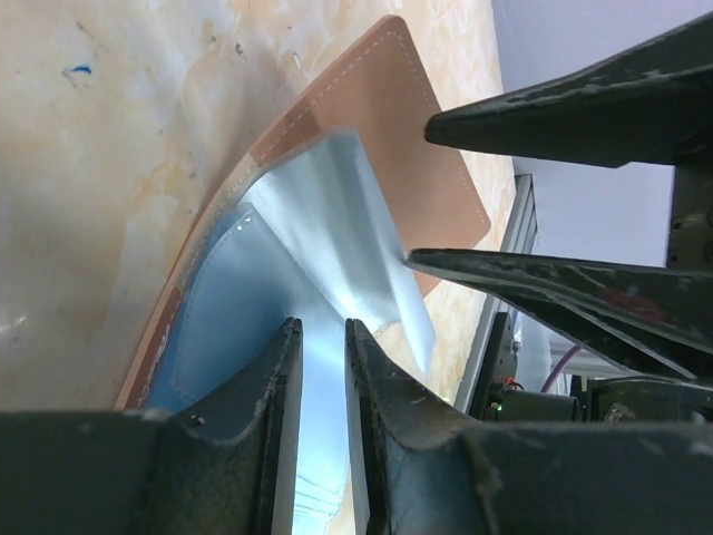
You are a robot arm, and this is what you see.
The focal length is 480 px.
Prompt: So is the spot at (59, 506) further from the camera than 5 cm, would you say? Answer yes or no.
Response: no

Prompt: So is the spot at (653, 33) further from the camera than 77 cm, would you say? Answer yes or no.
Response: no

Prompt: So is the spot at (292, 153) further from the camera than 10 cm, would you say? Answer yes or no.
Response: yes

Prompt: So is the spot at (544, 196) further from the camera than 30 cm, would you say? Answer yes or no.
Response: yes

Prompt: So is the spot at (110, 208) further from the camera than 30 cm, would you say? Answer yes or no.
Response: no

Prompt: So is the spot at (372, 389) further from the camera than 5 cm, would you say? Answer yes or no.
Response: yes

